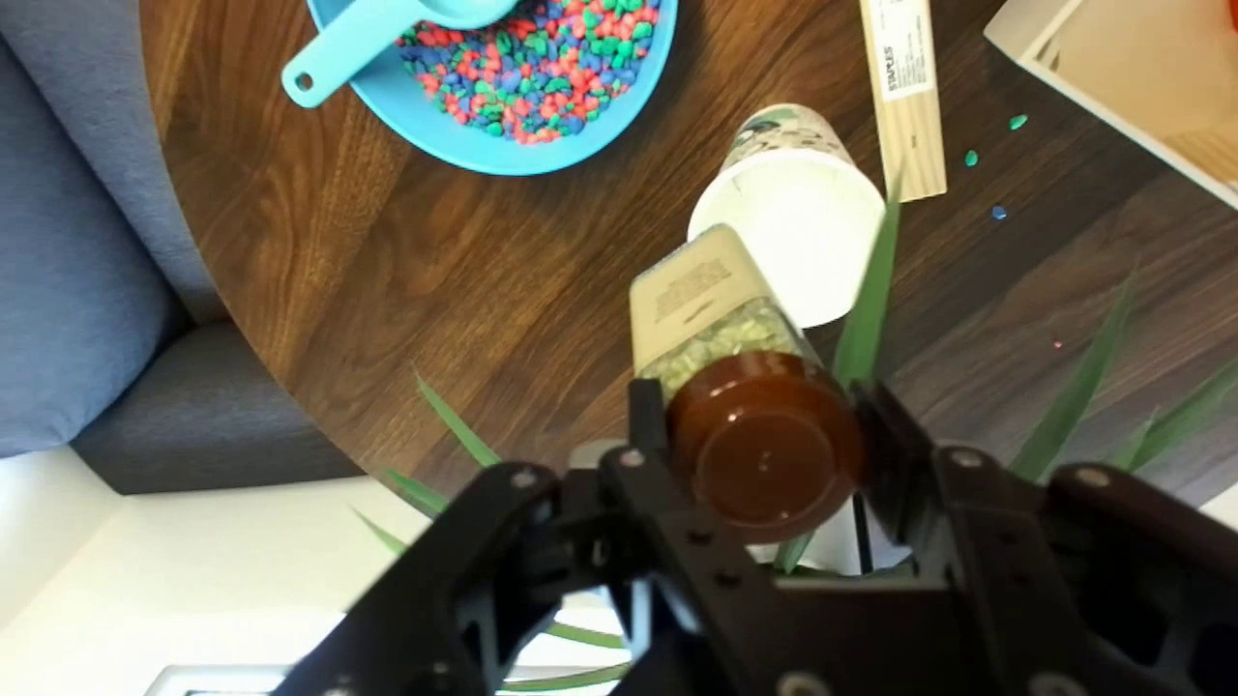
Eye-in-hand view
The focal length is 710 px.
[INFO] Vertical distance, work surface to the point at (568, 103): 4.8 centimetres
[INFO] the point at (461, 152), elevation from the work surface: 6.0 centimetres
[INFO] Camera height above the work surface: 40.0 centimetres
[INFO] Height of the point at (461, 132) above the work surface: 4.9 centimetres
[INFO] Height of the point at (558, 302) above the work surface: 0.0 centimetres
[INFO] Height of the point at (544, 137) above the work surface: 5.0 centimetres
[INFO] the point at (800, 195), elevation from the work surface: 9.9 centimetres
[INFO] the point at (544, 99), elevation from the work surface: 4.7 centimetres
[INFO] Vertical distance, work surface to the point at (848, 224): 10.3 centimetres
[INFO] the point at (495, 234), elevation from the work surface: 0.0 centimetres
